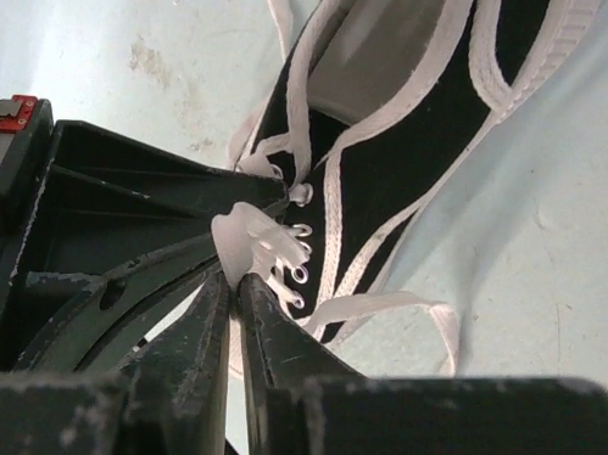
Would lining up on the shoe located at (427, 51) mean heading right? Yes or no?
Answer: Yes.
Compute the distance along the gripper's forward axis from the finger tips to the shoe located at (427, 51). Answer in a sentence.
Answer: The axial distance from the jaws to the shoe located at (427, 51) is 48 millimetres.
